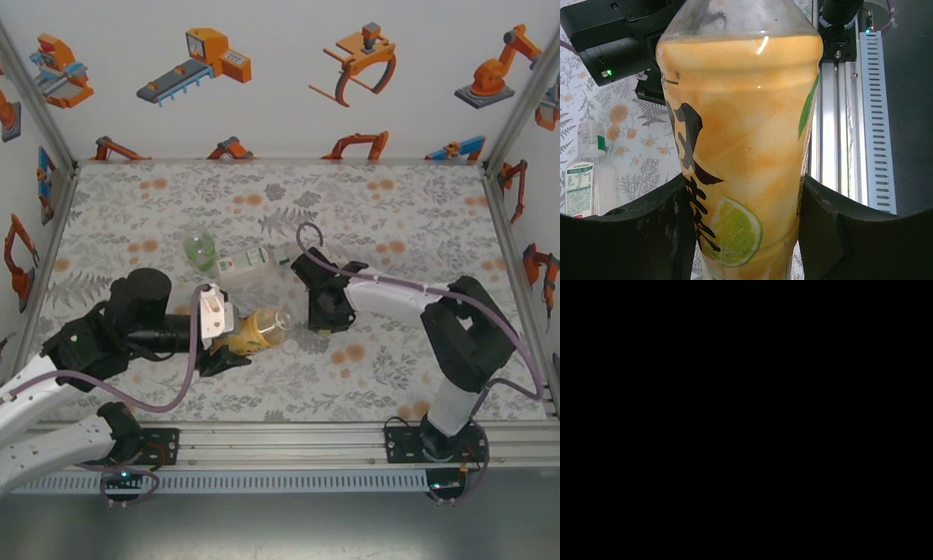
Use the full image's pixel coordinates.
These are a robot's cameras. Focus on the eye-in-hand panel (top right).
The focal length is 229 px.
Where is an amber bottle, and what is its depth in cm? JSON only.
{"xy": [741, 134], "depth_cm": 7.1}
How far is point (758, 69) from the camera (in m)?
0.063
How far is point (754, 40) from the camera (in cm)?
6.1
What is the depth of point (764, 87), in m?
0.065
